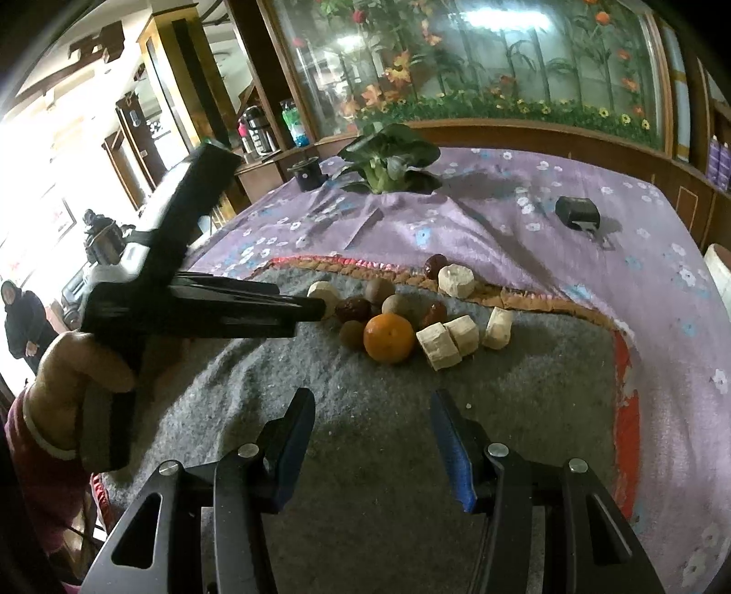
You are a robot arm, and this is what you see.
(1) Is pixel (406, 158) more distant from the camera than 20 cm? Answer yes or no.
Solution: yes
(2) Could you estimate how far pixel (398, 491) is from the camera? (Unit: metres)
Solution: roughly 0.133 m
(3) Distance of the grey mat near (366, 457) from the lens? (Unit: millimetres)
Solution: roughly 151 mm
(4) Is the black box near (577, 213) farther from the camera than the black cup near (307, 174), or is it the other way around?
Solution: the black cup
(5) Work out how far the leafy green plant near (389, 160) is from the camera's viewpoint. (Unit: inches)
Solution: roughly 13.4 in
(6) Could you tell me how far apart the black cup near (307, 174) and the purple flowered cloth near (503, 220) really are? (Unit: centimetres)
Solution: roughly 41.6 cm
